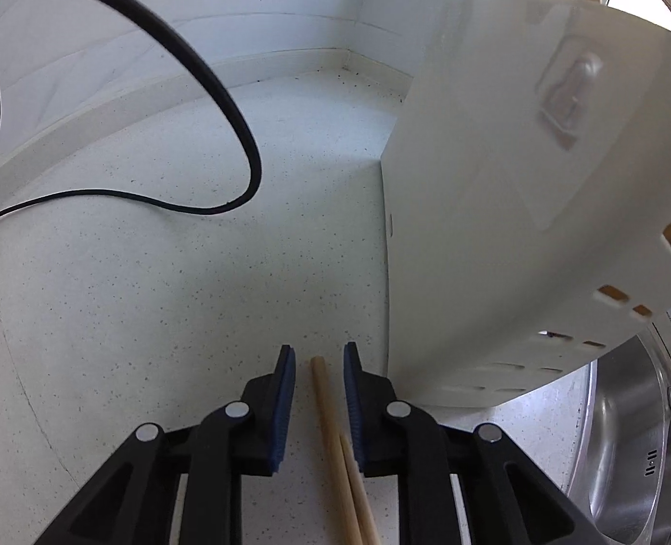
camera to the point at 193,199 distance pls
A: 18 centimetres
B: 32 centimetres
-> A
Please determine how far apart the point at 166,67 and the point at 160,228 are.
A: 12 centimetres
B: 20 centimetres
C: 4 centimetres
D: 7 centimetres
-> B
What's the range from the camera to the point at 447,125?
A: 22 centimetres
B: 12 centimetres
-> B
Compare the point at 166,67 with the point at 337,353: which one is closer to the camera?
A: the point at 166,67
B: the point at 337,353
-> B
Between the point at 337,353 and the point at 494,258, what's the distance?
A: 5 centimetres
B: 9 centimetres
-> B
If I'm looking through this camera, how far away is the point at 494,258?
A: 8 centimetres
B: 13 centimetres
-> A
